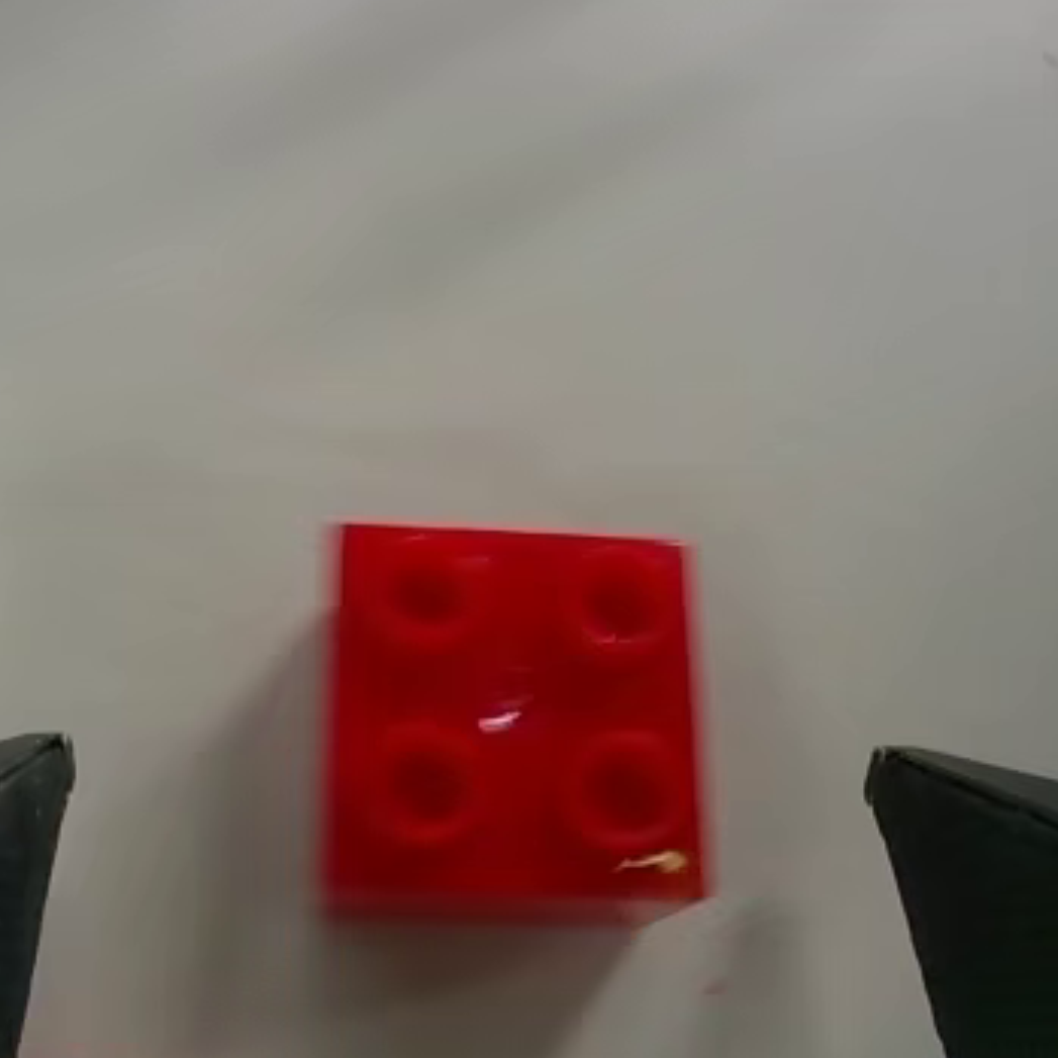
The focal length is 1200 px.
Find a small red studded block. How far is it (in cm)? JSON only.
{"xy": [513, 710], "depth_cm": 10.3}
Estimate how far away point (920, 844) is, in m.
0.094
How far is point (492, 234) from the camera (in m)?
0.140
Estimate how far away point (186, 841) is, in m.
0.114
